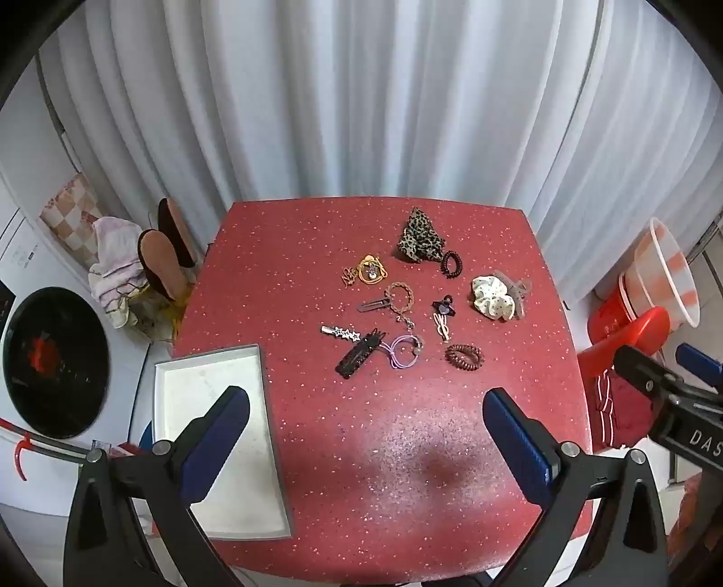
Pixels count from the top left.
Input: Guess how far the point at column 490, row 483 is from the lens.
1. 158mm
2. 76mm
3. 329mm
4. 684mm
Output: 3
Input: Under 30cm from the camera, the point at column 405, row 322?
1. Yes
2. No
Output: 2
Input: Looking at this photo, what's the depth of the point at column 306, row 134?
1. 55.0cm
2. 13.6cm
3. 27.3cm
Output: 1
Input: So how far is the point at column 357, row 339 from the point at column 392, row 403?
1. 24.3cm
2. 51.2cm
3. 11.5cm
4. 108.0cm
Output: 3
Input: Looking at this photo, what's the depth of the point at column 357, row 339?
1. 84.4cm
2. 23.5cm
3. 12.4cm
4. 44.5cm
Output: 4
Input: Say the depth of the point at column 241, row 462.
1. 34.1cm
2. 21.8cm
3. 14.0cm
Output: 1
